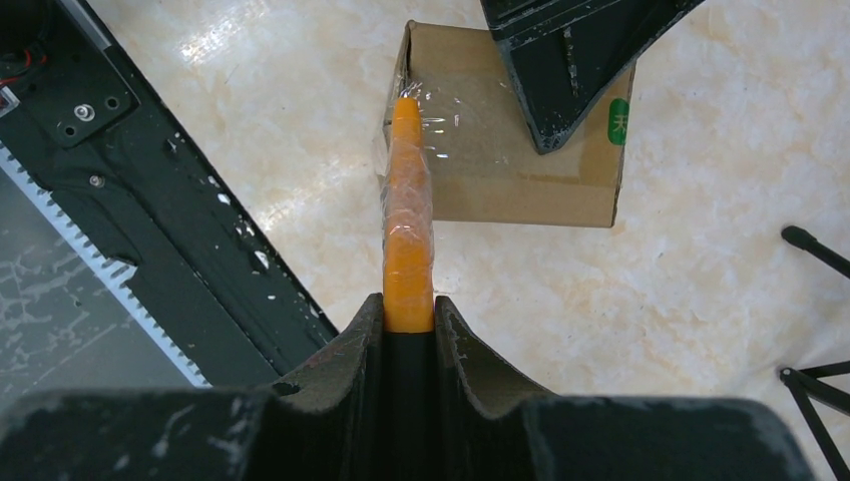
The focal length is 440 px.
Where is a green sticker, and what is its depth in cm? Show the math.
Pixel: (617, 110)
Edges: (616, 144), (620, 98)
Apparent span = sqrt((620 - 616)^2 + (144 - 98)^2) = 46 px
Physical span: about 2.3 cm
Distance from the camera = focal length * physical span / apparent span = 440 * 2.3 / 46 = 22.0 cm
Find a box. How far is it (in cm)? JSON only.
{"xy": [497, 182], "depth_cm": 21.8}
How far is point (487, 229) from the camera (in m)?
0.41
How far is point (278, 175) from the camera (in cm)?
37.8
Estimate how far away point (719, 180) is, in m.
0.43
